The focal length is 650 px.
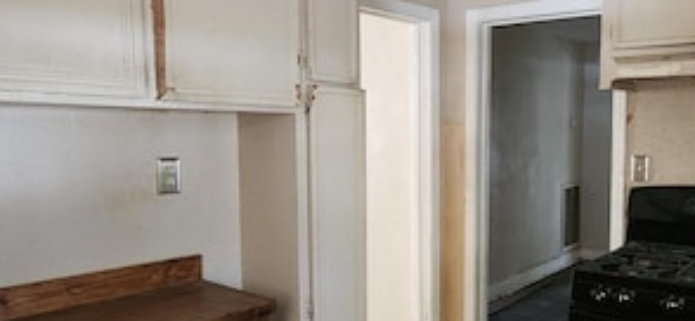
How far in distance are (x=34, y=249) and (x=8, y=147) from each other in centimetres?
28

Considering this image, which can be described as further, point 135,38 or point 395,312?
point 395,312

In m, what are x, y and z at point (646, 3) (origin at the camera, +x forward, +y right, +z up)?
(2.27, 1.10, 0.59)

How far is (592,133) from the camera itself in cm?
609

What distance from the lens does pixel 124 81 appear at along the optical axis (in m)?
1.85

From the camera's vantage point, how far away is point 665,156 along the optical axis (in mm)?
2520

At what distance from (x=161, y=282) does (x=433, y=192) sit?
143 centimetres

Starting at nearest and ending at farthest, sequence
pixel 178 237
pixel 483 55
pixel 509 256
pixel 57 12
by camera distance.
pixel 57 12 → pixel 178 237 → pixel 483 55 → pixel 509 256

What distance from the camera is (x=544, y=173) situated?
18.0ft

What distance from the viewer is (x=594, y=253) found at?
604cm

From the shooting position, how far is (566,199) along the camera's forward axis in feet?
19.1

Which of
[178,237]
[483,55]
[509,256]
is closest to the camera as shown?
[178,237]

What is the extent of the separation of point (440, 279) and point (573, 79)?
325 cm

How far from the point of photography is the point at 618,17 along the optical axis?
2.35 metres

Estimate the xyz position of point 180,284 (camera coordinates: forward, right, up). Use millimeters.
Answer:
(2294, -522, -415)

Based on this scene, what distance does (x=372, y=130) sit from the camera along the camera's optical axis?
11.9 ft

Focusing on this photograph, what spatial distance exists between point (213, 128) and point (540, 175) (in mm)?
3682

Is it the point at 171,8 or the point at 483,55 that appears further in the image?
the point at 483,55

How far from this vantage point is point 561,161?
18.8ft

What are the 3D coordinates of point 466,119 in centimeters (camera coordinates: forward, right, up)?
(324, 61, 21)

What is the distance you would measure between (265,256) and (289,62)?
2.21 ft

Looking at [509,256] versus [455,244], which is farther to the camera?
[509,256]

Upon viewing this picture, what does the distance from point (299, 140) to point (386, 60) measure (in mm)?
1448
